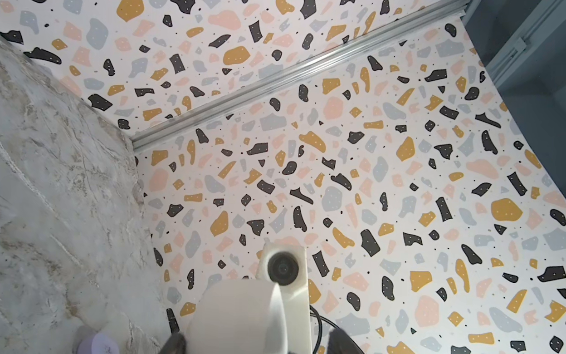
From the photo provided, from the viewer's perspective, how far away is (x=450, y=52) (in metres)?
0.850

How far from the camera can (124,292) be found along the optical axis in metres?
0.508

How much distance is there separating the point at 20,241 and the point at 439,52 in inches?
37.97

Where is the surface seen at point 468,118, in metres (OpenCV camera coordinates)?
(0.463, -0.138, 0.815)

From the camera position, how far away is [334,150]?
796 millimetres

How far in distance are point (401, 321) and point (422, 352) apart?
6.8cm

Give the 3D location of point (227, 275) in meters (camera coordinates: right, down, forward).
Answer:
(-0.136, 0.220, 0.721)

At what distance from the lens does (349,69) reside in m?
0.843

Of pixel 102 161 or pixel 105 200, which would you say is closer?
pixel 105 200

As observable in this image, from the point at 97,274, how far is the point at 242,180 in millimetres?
400

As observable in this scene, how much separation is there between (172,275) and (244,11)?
580 millimetres

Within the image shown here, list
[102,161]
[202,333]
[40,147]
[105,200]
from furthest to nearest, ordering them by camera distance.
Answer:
[102,161] > [105,200] > [40,147] > [202,333]

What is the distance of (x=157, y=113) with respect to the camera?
0.759 m

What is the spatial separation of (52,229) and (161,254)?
1.189 feet

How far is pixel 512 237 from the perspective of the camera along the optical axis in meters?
0.746

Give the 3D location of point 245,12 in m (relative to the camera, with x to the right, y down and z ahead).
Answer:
(-0.079, -0.308, 0.608)

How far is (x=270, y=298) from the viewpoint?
0.090m

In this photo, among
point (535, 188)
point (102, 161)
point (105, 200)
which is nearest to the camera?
point (105, 200)

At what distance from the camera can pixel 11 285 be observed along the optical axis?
1.012 feet

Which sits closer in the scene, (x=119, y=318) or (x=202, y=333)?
(x=202, y=333)

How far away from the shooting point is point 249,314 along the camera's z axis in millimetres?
86

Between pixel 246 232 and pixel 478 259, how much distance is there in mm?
534

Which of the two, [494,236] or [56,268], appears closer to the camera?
[56,268]
